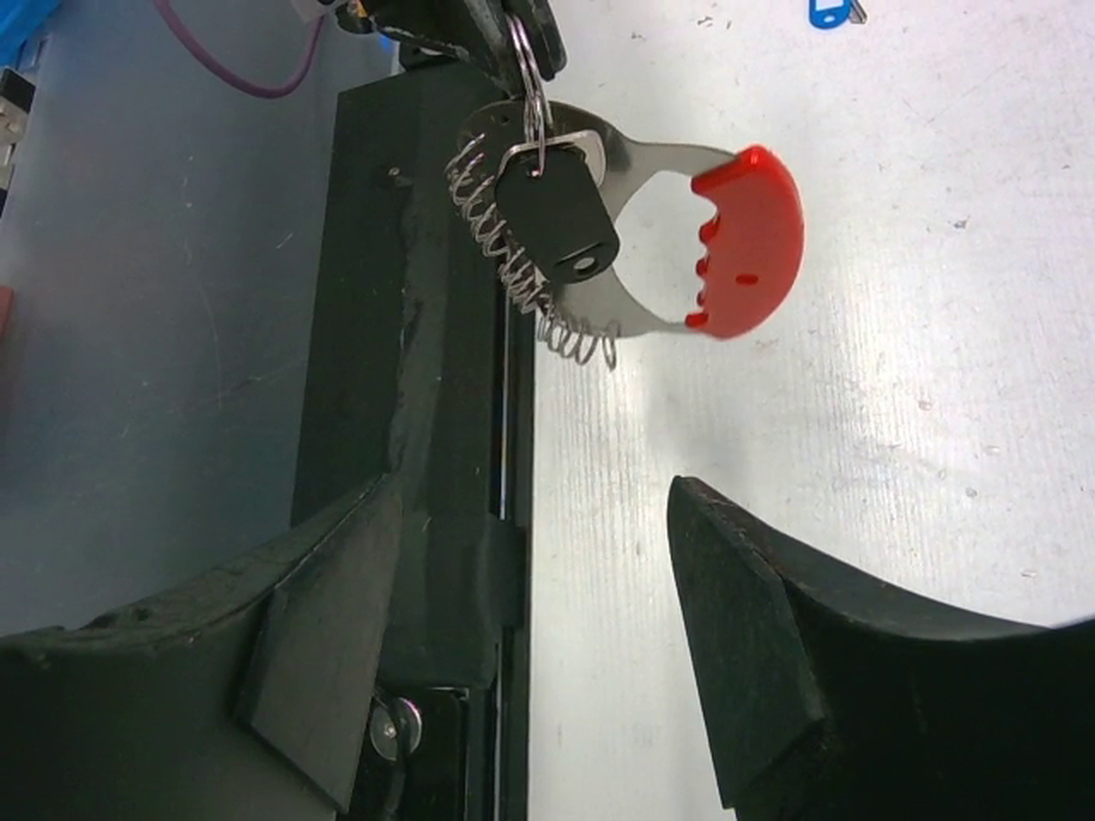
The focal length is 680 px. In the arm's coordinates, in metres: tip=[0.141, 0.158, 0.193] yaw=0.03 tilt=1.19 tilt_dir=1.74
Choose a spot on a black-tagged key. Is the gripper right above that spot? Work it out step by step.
Black-tagged key: at (553, 209)
Going straight down, the gripper lands at: (670, 560)
Gap right in the picture ≈ 0.011 m (as if seen from straight overhead; perspective puts the point's pixel left of the landing spot)
Gap up in the picture ≈ 0.061 m
Picture right, in the arm's axes = (cos(yaw), sin(yaw)) = (cos(0.03), sin(0.03)) = (1.000, 0.030)
Picture up, in the arm's axes = (-sin(yaw), cos(yaw)) = (-0.030, 1.000)
Move = gap right · picture right + gap up · picture up = 0.011 · (1.000, 0.030) + 0.061 · (-0.030, 1.000) = (0.009, 0.061) m
Goal = tip + move = (0.141, 0.158) + (0.009, 0.061) = (0.150, 0.219) m
Distance to move = √(0.009² + 0.061²) = 0.062 m
Lined up (within 0.02 m)? 0.062 ≥ 0.02, so no
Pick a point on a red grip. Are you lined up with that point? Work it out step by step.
Red grip: at (755, 238)
Going straight down, the gripper lands at: (670, 560)
Gap right in the picture ≈ 0.052 m
Gap up in the picture ≈ 0.068 m
Picture right, in the arm's axes = (cos(yaw), sin(yaw)) = (cos(0.03), sin(0.03)) = (1.000, 0.030)
Picture up, in the arm's axes = (-sin(yaw), cos(yaw)) = (-0.030, 1.000)
Move = gap right · picture right + gap up · picture up = 0.052 · (1.000, 0.030) + 0.068 · (-0.030, 1.000) = (0.050, 0.070) m
Goal = tip + move = (0.141, 0.158) + (0.050, 0.070) = (0.191, 0.228) m
Distance to move = √(0.050² + 0.070²) = 0.086 m
Lined up (within 0.02 m)? 0.086 ≥ 0.02, so no
